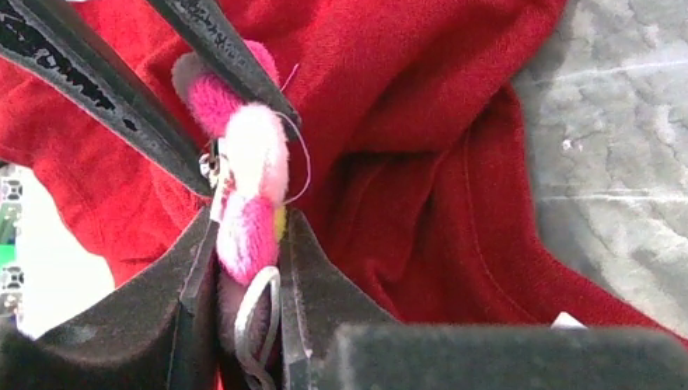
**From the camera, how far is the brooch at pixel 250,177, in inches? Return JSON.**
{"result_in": 4.0}

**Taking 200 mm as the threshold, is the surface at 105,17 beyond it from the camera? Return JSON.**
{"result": true}

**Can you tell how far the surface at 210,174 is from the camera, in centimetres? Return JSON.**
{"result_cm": 11.2}

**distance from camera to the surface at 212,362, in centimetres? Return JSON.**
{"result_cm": 10.3}

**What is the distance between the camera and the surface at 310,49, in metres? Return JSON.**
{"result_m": 0.154}

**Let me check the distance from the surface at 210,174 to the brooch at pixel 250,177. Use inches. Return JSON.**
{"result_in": 0.5}

